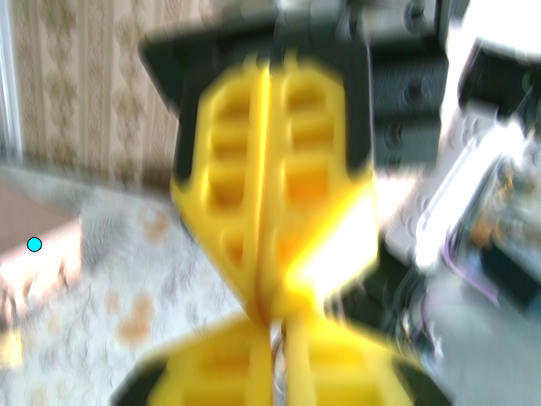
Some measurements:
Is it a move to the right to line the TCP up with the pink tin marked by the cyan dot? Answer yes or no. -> no
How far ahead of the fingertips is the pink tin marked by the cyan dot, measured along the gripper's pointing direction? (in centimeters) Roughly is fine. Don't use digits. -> twenty-four centimetres
